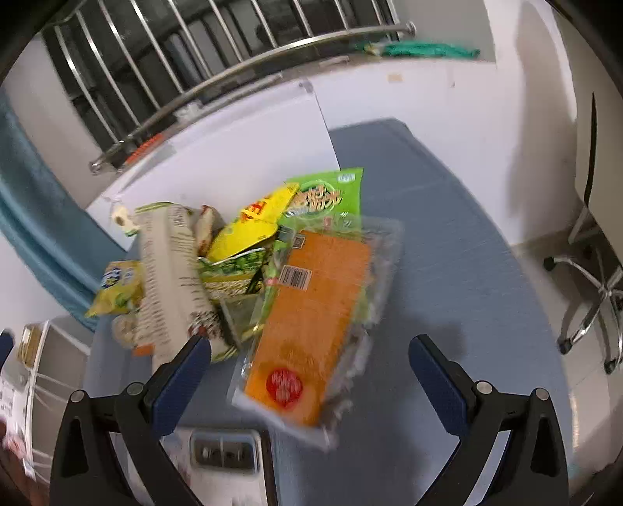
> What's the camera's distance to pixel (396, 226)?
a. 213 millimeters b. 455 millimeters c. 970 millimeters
a.
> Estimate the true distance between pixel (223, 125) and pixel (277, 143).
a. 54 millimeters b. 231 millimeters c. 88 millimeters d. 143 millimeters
b.
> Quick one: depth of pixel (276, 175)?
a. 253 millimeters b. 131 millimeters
a.
